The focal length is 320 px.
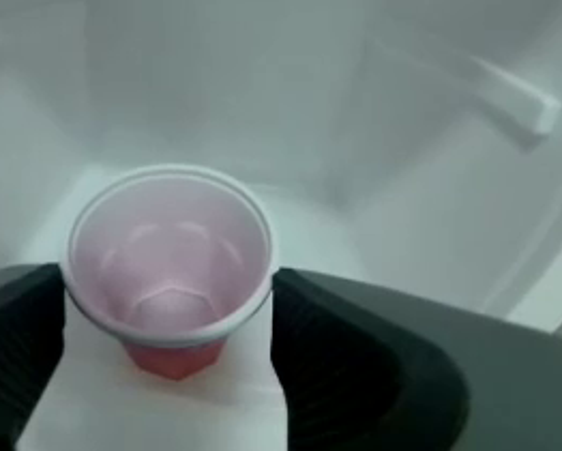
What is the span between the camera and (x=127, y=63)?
0.755ft

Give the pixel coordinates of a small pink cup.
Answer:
[170, 271]

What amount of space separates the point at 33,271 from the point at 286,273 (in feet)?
0.227

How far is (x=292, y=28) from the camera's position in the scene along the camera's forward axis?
231 mm

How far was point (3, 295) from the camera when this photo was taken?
0.189ft

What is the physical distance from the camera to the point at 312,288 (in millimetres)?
87

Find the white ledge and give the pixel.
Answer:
[153, 437]

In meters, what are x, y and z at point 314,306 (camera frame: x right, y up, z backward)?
(0.008, -0.019, -0.083)

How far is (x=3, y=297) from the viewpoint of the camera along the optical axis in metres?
0.057

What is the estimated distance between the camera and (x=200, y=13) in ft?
0.693

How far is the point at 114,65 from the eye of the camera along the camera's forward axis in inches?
9.02

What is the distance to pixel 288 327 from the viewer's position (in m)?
0.093

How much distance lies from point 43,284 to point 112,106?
240 millimetres

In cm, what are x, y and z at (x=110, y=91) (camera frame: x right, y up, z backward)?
(-15.1, 11.6, -24.5)
